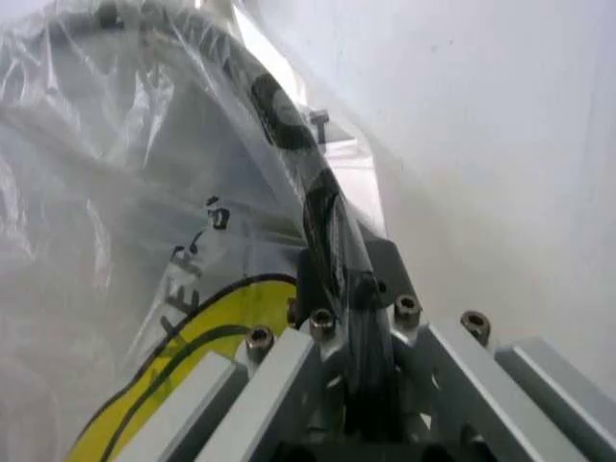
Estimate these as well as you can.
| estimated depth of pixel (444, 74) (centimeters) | 34.4 |
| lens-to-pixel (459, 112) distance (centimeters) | 35.1 |
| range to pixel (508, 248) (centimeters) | 38.3 |
